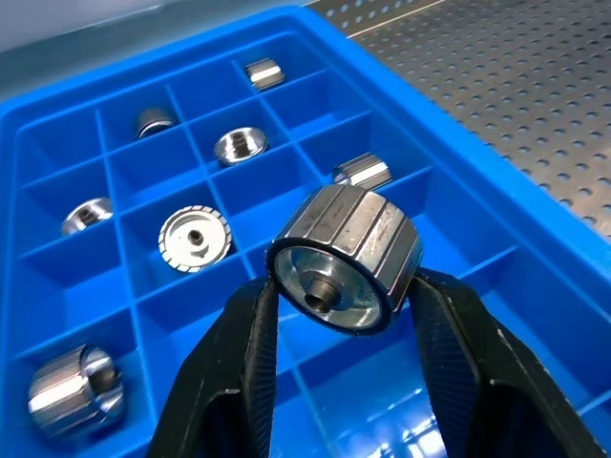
Query: Depth of the spot at (x=152, y=103) minus depth of the spot at (x=263, y=418)?
[A] 11 centimeters [B] 18 centimeters
Result: [B]
Query: Depth of the spot at (x=467, y=70) minus depth of the spot at (x=304, y=157)?
[A] 7 centimeters [B] 11 centimeters
Result: [B]
Query: Depth of the spot at (x=251, y=201) minus depth of the spot at (x=376, y=246)?
[A] 8 centimeters [B] 5 centimeters [C] 14 centimeters
Result: [C]
Query: Estimate the camera's range to the spot at (x=518, y=271).
[A] 25 centimeters [B] 10 centimeters [C] 7 centimeters [D] 16 centimeters
Result: [D]
Query: What distance separates the spot at (x=152, y=103) from the spot at (x=518, y=271)?
[A] 12 centimeters [B] 24 centimeters [C] 49 centimeters
Result: [B]
Query: Can you estimate how far the spot at (x=304, y=157) is from the spot at (x=263, y=418)?
[A] 15 centimeters [B] 25 centimeters [C] 6 centimeters [D] 10 centimeters
Result: [A]
